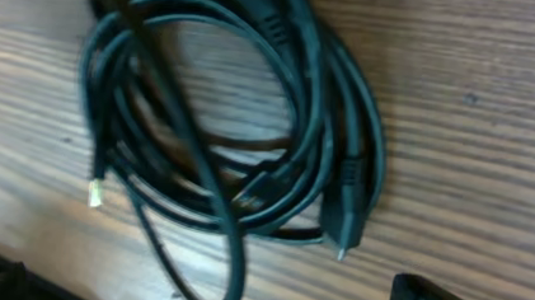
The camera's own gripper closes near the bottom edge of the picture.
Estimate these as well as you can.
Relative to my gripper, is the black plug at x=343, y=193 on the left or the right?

right

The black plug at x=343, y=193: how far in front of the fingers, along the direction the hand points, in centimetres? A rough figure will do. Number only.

7

